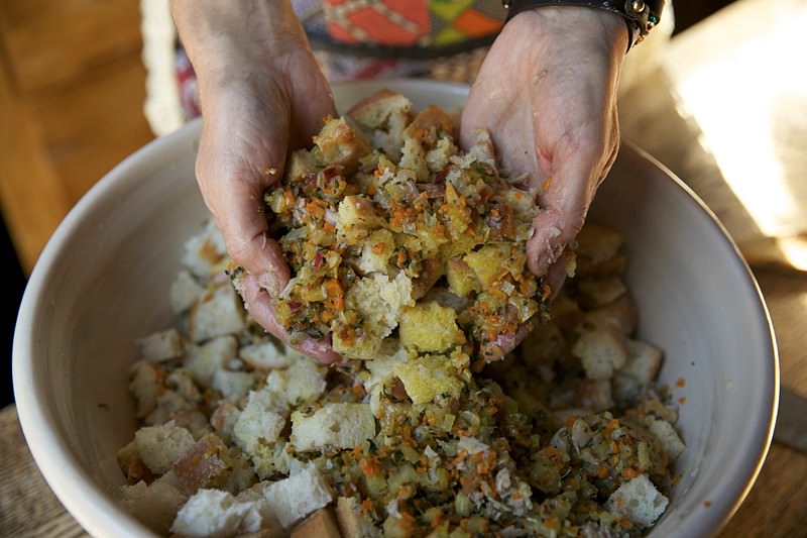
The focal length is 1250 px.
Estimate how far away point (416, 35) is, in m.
0.804
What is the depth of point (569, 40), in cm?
64.0
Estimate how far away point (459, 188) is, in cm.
60.8
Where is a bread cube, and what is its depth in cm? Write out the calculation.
Pixel: (372, 314)
Opposite edges: (345, 354), (399, 273)
Span in the image = √((399 − 345)² + (354 − 273)²) = 97 px
True span ≈ 4.8 cm
Distance = focal length × true span ÷ span in the image = 1250 × 4.8 ÷ 97 = 61.9 cm
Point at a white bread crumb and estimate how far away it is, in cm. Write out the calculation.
Pixel: (333, 427)
Opposite edges: (292, 433), (374, 420)
Span in the image = √((374 − 292)² + (433 − 420)²) = 83 px
True span ≈ 4.1 cm
Distance = focal length × true span ÷ span in the image = 1250 × 4.1 ÷ 83 = 61.7 cm
